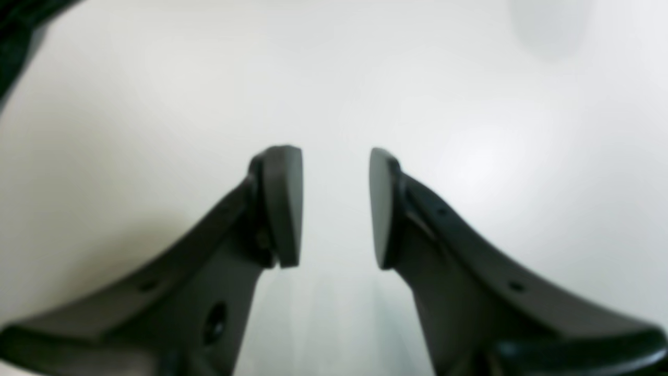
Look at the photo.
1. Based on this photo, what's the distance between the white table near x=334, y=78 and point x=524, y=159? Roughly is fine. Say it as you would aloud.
Fifteen centimetres
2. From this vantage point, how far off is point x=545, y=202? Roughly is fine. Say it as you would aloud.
Twenty-one centimetres
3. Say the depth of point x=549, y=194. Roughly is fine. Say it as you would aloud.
Twenty-one centimetres
